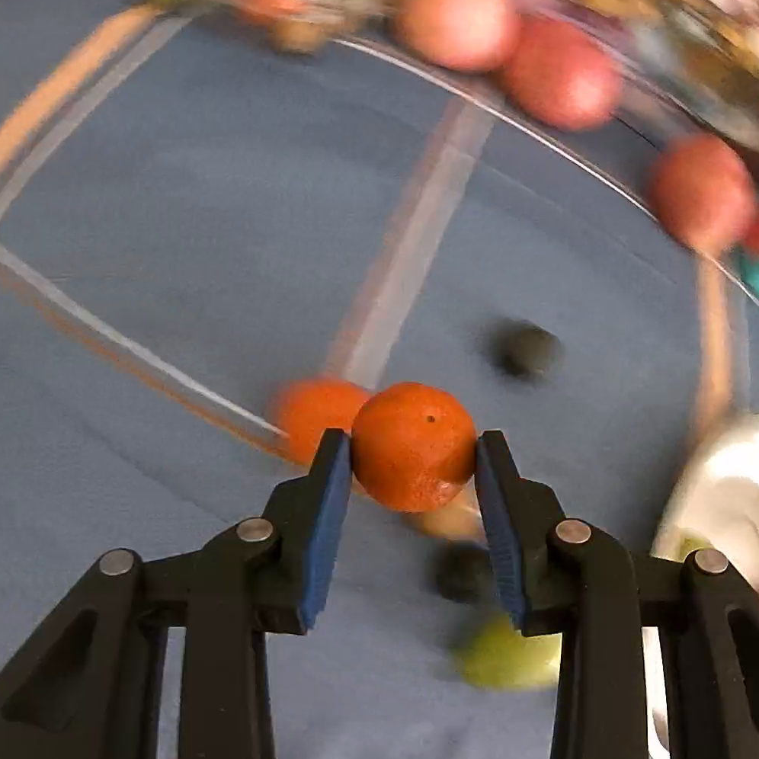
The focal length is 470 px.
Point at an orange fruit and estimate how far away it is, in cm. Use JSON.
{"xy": [414, 437], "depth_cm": 11.7}
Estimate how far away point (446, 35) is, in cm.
24.5
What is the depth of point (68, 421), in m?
0.147
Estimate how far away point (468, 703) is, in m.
0.153
